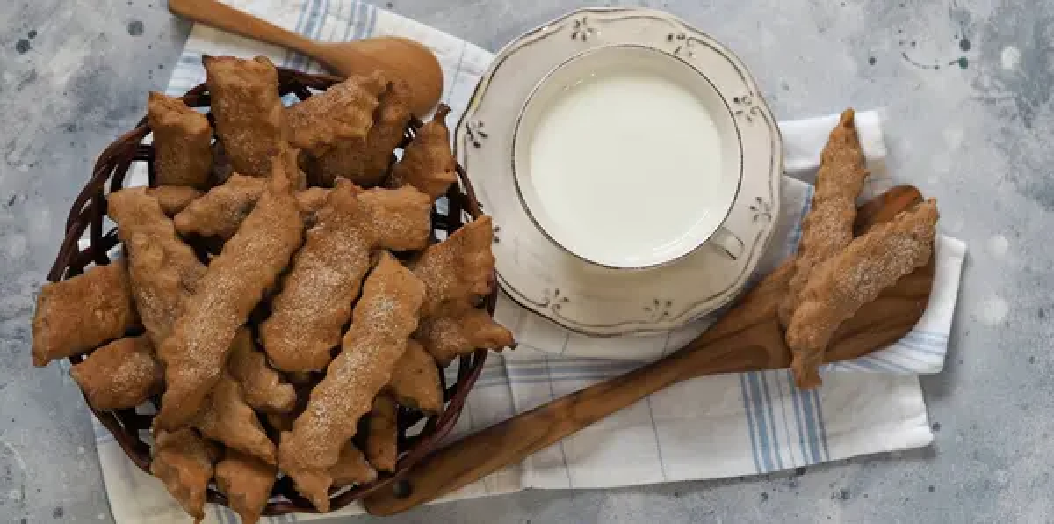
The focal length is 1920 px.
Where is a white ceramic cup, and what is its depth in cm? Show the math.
Location: (629, 159)
Edge pixels: (529, 97), (742, 241)
Size in the image = sqrt((742 - 529)^2 + (241 - 97)^2) = 257 px
Real size ≈ 12.2 cm
Distance from the camera = focal length * real size / size in the image = 1920 * 12.2 / 257 = 91.1 cm
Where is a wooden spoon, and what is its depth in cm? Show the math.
Location: (696, 357)
Edge pixels: (369, 500), (928, 268)
Size in the image = sqrt((928 - 369)^2 + (500 - 268)^2) = 605 px
Real size ≈ 30.1 cm
Distance from the camera = focal length * real size / size in the image = 1920 * 30.1 / 605 = 95.5 cm
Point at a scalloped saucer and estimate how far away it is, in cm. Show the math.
Location: (575, 273)
Edge pixels: (547, 27), (691, 319)
Size in the image = sqrt((691 - 547)^2 + (319 - 27)^2) = 326 px
Real size ≈ 15.9 cm
Distance from the camera = focal length * real size / size in the image = 1920 * 15.9 / 326 = 93.6 cm
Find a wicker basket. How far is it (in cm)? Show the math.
Location: (108, 241)
Edge pixels: (90, 181), (441, 438)
Size in the image = sqrt((441 - 90)^2 + (438 - 181)^2) = 435 px
Real size ≈ 19.9 cm
Distance from the camera = focal length * real size / size in the image = 1920 * 19.9 / 435 = 87.8 cm
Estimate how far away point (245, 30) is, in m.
0.954
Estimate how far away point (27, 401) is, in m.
0.958
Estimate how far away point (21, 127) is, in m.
0.966
